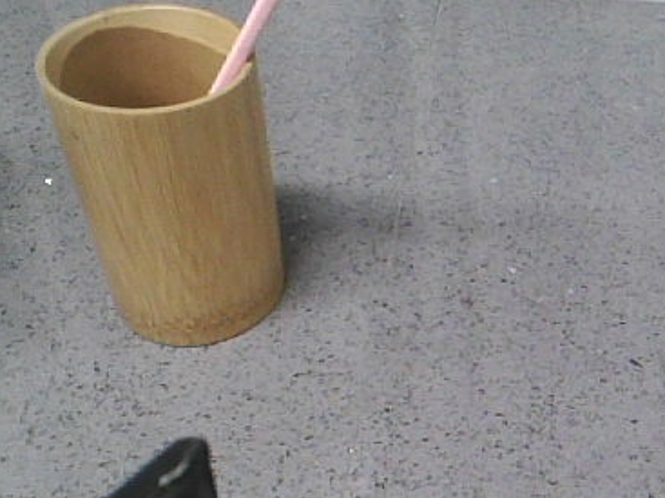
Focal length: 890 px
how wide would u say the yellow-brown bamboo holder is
74 mm

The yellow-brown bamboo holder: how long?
147 mm

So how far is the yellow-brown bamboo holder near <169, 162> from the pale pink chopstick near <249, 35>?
56 mm

